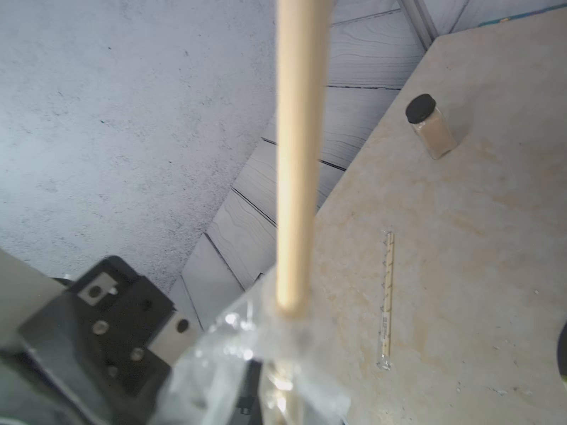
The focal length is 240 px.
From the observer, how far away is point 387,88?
2.008 feet

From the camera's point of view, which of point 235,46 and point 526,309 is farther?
point 235,46

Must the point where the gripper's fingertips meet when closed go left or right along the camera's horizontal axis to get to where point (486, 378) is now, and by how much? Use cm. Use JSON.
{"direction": "right", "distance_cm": 23.5}

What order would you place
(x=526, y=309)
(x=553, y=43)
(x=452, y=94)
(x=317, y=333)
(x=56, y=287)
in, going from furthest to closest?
1. (x=452, y=94)
2. (x=553, y=43)
3. (x=526, y=309)
4. (x=56, y=287)
5. (x=317, y=333)

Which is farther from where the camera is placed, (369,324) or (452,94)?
(452,94)

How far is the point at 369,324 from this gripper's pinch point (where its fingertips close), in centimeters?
35.2

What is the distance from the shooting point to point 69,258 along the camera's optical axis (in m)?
0.491

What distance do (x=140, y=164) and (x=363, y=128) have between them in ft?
1.711

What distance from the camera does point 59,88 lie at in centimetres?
39.6

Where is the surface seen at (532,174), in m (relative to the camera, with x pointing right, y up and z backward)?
(0.335, 0.048, -0.318)

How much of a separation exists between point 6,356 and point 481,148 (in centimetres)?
52.7

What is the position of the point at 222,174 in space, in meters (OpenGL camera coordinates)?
(-0.138, 0.076, -0.541)

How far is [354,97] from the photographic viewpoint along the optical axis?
0.591m

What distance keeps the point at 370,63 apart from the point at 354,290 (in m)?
0.486

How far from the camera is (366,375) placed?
359 mm

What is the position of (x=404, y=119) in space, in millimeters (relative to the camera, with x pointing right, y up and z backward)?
(267, 189, -532)

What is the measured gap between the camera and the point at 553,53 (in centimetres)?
36.6

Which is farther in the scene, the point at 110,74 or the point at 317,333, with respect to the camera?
the point at 110,74

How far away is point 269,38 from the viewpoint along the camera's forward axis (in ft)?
1.589

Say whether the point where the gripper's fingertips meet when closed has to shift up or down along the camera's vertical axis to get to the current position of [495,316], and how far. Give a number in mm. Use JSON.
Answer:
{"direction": "down", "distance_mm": 63}

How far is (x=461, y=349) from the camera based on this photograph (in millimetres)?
290

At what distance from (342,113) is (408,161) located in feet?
0.670

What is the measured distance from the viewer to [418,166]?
1.482 ft

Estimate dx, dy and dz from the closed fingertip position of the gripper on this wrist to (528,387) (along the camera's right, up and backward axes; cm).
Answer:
(25.7, -11.7, -14.5)

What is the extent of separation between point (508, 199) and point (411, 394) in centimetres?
28.3

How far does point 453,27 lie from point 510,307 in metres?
0.568

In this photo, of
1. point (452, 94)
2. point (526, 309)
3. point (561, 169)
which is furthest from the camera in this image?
point (452, 94)
